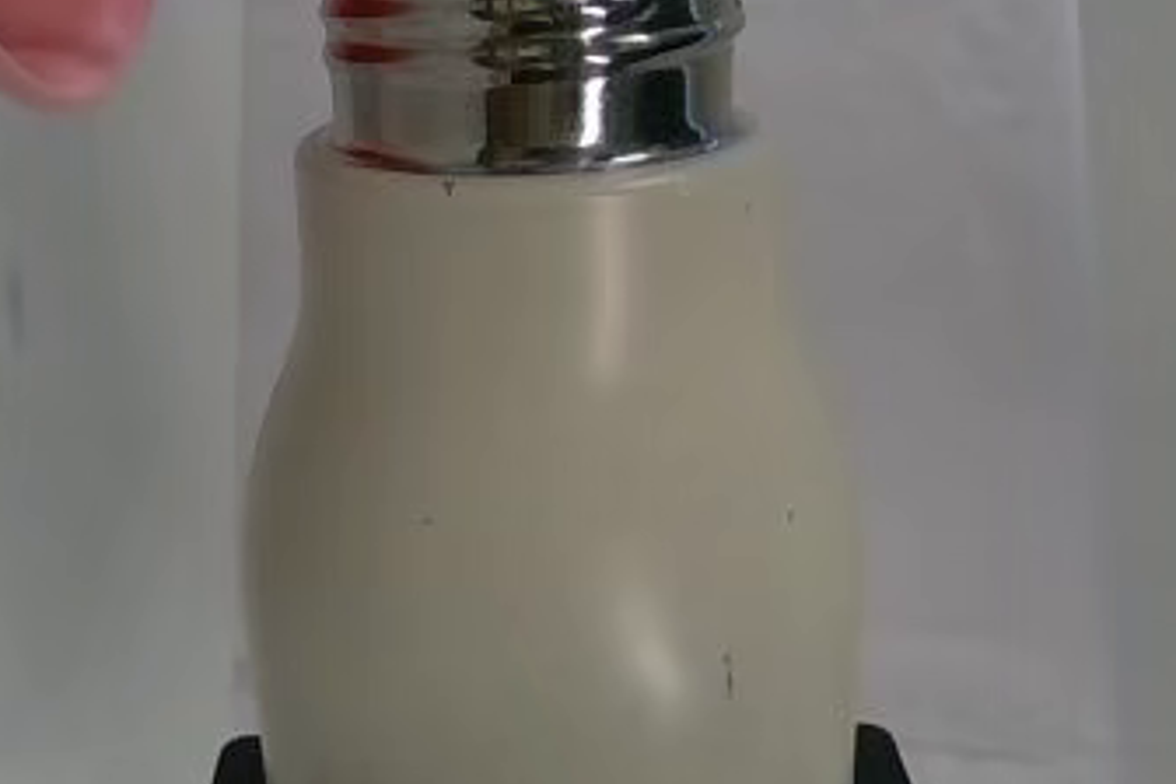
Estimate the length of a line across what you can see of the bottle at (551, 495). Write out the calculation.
True size ≈ 6.0 cm
Edges: (251, 510), (852, 480)
Apparent size = √((852 - 251)² + (510 - 480)²) = 602 px
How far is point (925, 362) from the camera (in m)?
0.503
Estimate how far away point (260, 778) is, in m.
0.157
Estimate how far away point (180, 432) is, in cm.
36.6
